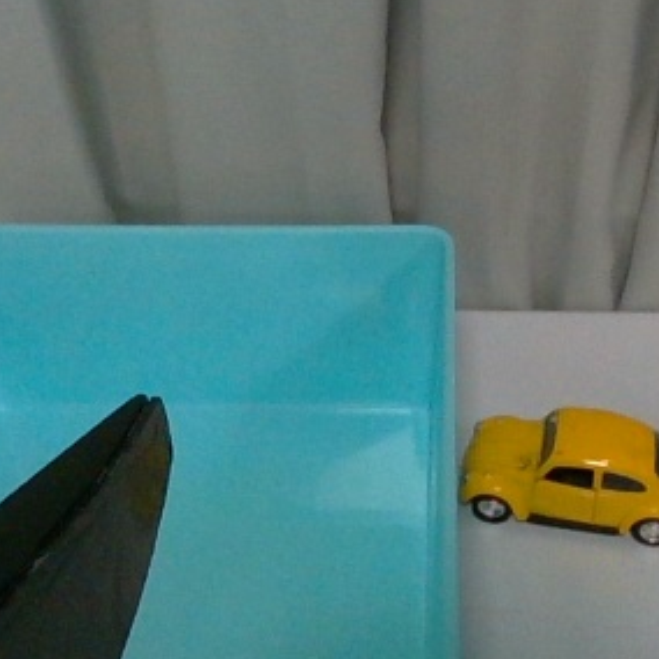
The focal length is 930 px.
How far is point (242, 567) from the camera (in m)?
0.38
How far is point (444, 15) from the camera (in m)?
0.42
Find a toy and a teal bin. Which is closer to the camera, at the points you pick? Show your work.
Toy: pixel (576, 467), depth ≈ 38.6 cm
Teal bin: pixel (293, 346), depth ≈ 44.3 cm
Compare the depths: 38.6 < 44.3
Closer: toy
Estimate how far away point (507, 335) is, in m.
0.51
